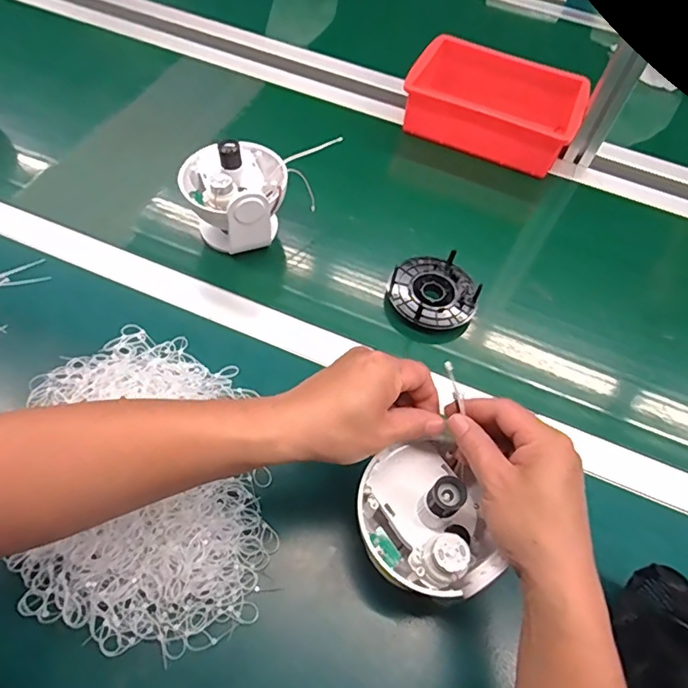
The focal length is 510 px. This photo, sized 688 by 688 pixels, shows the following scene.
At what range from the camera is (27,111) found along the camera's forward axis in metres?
0.740

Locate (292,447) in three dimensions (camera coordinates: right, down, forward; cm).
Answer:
(-3.4, 6.8, 33.6)

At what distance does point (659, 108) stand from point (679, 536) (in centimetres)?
81.3

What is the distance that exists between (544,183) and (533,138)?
10.1 centimetres

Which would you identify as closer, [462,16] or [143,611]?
[143,611]

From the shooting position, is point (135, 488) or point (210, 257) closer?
point (135, 488)

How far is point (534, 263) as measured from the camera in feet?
2.908

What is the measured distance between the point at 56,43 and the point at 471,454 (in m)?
0.898

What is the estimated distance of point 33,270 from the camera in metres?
0.563

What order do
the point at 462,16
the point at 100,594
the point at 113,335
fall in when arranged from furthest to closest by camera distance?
1. the point at 462,16
2. the point at 113,335
3. the point at 100,594

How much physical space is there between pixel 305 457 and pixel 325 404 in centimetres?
3.8

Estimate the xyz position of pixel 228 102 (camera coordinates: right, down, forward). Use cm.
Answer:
(-17.1, -35.7, 75.6)

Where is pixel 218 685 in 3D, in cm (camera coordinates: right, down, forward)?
(-9.2, 24.9, 37.3)

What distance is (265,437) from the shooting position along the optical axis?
32.9 centimetres

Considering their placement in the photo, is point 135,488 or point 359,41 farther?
point 359,41

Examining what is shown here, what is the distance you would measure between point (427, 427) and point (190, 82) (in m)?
0.669

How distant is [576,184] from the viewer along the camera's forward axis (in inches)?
30.66

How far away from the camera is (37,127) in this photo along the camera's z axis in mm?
730

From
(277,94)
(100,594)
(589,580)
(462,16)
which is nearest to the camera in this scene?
(589,580)

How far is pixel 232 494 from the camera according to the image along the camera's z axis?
442 mm

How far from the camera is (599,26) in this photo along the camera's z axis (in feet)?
3.457

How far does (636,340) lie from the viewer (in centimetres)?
84.4

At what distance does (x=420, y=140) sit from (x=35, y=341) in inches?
23.00
